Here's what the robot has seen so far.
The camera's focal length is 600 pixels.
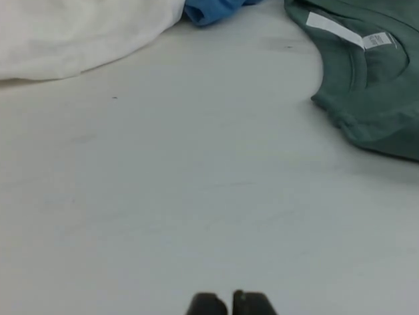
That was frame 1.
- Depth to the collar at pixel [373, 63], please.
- 42.6 centimeters
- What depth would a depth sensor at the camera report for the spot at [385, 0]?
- 49.9 centimeters
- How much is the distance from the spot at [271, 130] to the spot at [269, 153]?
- 2.3 centimeters
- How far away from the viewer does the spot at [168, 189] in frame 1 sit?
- 33.4 centimeters
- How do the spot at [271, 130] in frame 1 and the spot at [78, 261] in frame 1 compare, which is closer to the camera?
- the spot at [78, 261] in frame 1
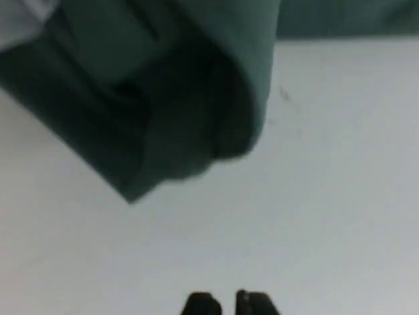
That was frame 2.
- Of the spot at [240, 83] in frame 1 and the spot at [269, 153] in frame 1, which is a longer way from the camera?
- the spot at [240, 83] in frame 1
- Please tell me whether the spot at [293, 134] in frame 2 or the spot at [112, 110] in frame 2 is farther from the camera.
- the spot at [293, 134] in frame 2
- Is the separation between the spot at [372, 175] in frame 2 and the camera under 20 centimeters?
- no
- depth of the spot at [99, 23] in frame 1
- 41.6 centimeters
